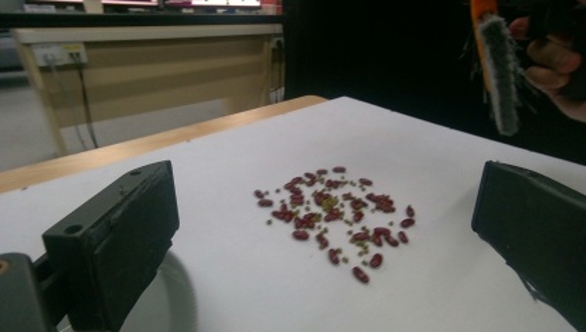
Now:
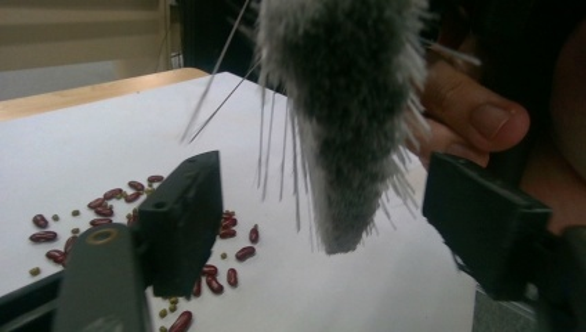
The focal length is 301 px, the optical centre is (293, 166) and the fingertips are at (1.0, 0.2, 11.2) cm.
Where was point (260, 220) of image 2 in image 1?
[412, 202]
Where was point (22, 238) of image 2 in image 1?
[252, 204]
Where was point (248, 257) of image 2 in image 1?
[410, 226]
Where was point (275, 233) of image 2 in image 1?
[426, 211]
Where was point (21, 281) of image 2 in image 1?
[263, 227]
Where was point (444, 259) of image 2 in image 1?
out of view
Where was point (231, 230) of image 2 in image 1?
[391, 207]
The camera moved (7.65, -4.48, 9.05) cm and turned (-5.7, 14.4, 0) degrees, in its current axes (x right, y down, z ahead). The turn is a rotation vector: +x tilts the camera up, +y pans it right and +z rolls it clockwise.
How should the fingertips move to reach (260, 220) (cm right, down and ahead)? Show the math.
In image 1: (412, 202)
Lens distortion: small
Without the rotation = (412, 202) rotated by (5.7, -14.4, 0) degrees = (330, 170)
Shift in x = 330 - 260 = 70 px
Pixels from centre = 330 - 293 = 37 px
Depth = (focal length * move right - pixels from centre * move ahead) / shift = (301 * 7.65 - 37 * 9.05) / 70 = (2302.65 - 334.85) / 70 = 1967.8 / 70 = 28.1 cm
Right of the camera = (x - centre x) * depth / focal length = (260 - 293) * 28.1 / 301 = -3.1 cm
Down from the camera = (y - centre y) * depth / focal length = (220 - 166) * 28.1 / 301 = 5.0 cm
Offset = (right, down, depth) - fingertips = (-3.1, 5.0, 28.1) - (1.0, 0.2, 11.2) = (-4.1, 4.8, 16.9) cm
Between the fingers? no
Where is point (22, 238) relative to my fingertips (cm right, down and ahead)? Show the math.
In image 1: (252, 204)
Lens distortion: small
Without the rotation = (252, 204) rotated by (5.7, -14.4, 0) degrees = (171, 175)
Shift in x = 171 - 22 = 149 px
Pixels from centre = 171 - 293 = -122 px
Depth = (focal length * move right - pixels from centre * move ahead) / shift = (301 * 7.65 - (-122) * 9.05) / 149 = (2302.65 - (-1104.1)) / 149 = 3406.75 / 149 = 22.9 cm
Right of the camera: about -20.8 cm
Down from the camera: about 5.6 cm
Offset = (right, down, depth) - fingertips = (-20.8, 5.6, 22.9) - (1.0, 0.2, 11.2) = (-21.8, 5.4, 11.7) cm
Between the fingers? no
